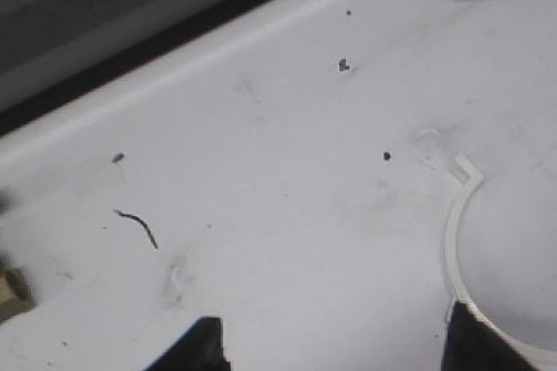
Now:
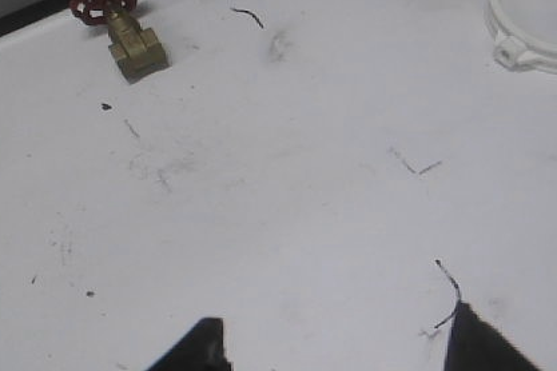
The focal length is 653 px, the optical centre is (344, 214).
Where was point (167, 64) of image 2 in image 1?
[32, 303]
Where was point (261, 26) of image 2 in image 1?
[154, 244]
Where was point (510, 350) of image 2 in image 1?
on the gripper
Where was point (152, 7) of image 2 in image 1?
[10, 201]
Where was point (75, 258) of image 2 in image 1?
out of view
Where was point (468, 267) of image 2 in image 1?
out of view
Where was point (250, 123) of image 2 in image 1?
out of view
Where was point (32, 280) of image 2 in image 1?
out of view
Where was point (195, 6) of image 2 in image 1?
[69, 201]
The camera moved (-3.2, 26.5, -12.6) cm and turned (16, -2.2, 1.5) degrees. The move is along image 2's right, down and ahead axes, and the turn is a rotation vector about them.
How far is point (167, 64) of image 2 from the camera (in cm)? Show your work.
In image 1: (32, 303)
Lens distortion: small
Without the rotation = (32, 303) rotated by (-16, 2.2, -1.5) degrees = (43, 507)
Disparity in y = 507 - 64 = 443 px
Pixels from centre = 507 - 214 = 293 px
Depth = (focal length · move down - pixels from centre · move ahead) / disparity = (653 · 26.5 - 293 · (-12.6)) / 443 = (17304.5 - (-3691.8)) / 443 = 20996.3 / 443 = 47.4 cm
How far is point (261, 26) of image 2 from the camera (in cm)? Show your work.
In image 1: (154, 244)
Lens distortion: small
Without the rotation = (154, 244) rotated by (-16, 2.2, -1.5) degrees = (175, 438)
Disparity in y = 438 - 26 = 412 px
Pixels from centre = 438 - 214 = 224 px
Depth = (focal length · move down - pixels from centre · move ahead) / disparity = (653 · 26.5 - 224 · (-12.6)) / 412 = (17304.5 - (-2822.4)) / 412 = 20126.9 / 412 = 48.9 cm
